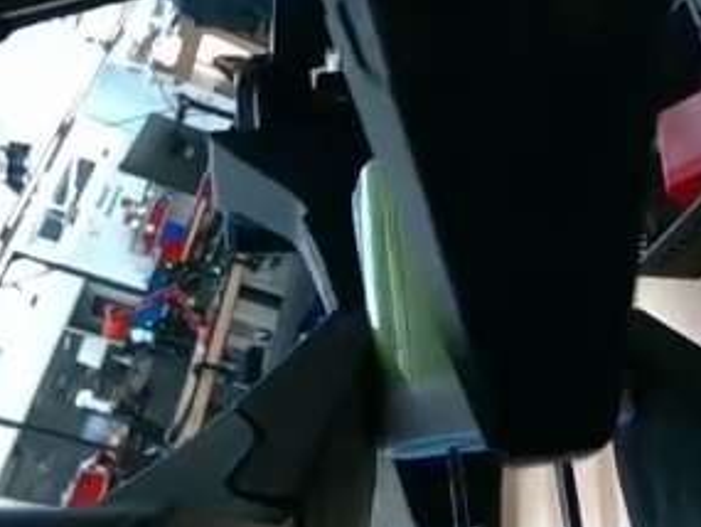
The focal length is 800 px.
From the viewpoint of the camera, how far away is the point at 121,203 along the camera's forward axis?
158.26 inches

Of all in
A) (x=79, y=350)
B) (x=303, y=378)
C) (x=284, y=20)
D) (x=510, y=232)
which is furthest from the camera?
(x=79, y=350)

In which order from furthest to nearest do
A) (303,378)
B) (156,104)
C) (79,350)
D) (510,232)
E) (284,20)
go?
(156,104) > (79,350) > (284,20) > (303,378) > (510,232)

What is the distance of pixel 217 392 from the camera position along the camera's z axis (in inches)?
138.94

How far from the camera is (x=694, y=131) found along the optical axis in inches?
15.97

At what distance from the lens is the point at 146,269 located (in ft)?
12.85

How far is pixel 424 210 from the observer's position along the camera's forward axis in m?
0.06

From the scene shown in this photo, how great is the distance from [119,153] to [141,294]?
0.74m

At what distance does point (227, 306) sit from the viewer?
11.900 ft

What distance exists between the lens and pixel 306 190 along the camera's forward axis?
13.0cm

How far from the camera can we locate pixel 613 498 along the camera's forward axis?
0.47 metres

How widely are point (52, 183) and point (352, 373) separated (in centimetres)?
419.9

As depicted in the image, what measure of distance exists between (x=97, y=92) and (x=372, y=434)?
14.433 feet

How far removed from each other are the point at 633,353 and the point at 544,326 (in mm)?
27

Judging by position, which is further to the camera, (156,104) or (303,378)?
(156,104)

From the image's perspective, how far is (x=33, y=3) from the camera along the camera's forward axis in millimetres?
146

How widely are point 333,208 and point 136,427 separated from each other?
3778 mm

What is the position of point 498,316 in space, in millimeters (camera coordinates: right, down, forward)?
(12, 4, 64)

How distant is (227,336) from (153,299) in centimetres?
49.1

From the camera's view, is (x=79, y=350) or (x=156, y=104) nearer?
(x=79, y=350)

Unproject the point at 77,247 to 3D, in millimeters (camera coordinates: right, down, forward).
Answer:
(-1282, -83, 3935)

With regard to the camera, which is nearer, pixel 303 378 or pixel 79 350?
pixel 303 378

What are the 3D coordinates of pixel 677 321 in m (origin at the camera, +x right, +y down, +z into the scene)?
(0.195, 0.035, 0.461)
